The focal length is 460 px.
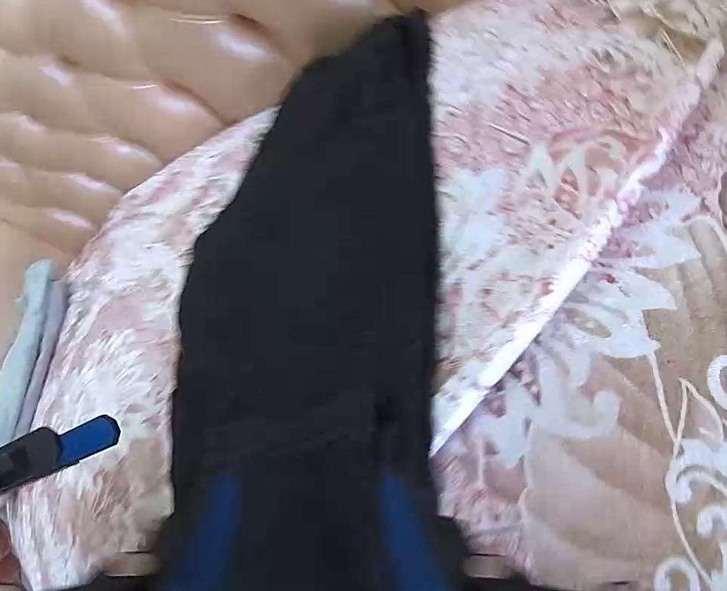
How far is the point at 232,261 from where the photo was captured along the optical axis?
11.09 inches

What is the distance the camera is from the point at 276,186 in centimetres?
30.4

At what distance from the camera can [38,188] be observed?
64.5 centimetres

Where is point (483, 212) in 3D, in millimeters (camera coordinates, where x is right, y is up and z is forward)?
(55, 38, 203)

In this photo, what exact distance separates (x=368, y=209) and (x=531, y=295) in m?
0.102

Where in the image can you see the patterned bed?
(653, 303)

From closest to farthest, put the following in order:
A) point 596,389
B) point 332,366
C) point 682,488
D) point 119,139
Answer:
point 682,488 < point 596,389 < point 332,366 < point 119,139

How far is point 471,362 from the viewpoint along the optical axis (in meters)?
0.171

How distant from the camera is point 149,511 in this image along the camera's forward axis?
0.950ft

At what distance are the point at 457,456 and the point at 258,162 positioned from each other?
27.1cm

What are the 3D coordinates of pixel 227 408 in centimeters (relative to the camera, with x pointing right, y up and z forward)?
(-6.9, -5.8, 22.4)

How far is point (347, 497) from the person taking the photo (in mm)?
161

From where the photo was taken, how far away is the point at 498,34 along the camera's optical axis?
26.3cm

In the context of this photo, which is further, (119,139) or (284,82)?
(119,139)

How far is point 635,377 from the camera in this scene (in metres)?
0.135

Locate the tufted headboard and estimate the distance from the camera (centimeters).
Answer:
(134, 55), 42.9 centimeters

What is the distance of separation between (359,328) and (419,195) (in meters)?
0.074

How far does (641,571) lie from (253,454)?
0.168m

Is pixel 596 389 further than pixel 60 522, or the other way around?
pixel 60 522
